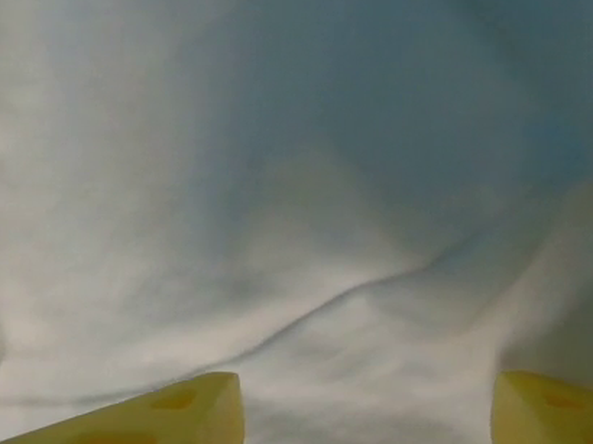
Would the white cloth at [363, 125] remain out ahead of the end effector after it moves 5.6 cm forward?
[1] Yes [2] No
2

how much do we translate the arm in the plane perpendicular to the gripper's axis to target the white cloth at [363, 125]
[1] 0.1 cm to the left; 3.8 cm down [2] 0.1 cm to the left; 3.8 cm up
2

